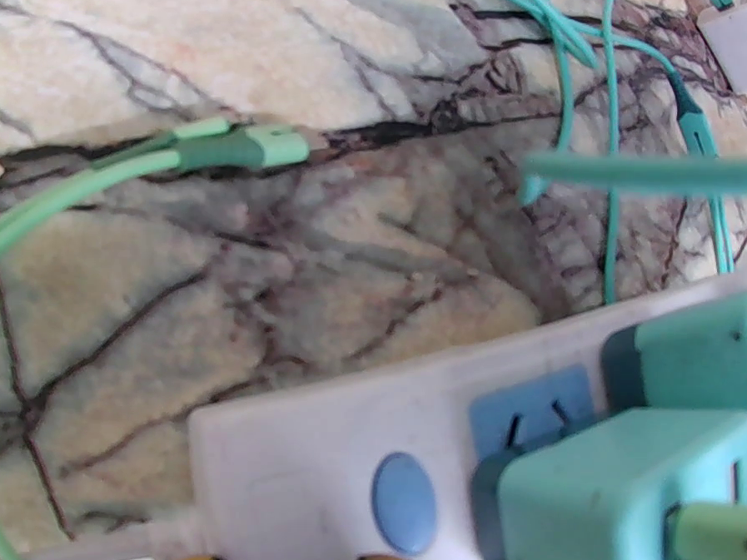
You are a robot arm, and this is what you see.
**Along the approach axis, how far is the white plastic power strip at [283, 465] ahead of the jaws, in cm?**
1.0 cm in the pointing direction.

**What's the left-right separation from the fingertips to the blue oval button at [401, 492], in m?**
Close to 0.026 m right.

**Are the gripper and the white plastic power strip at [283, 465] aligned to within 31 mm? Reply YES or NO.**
YES

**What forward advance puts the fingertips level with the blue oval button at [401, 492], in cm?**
Close to 0.9 cm.

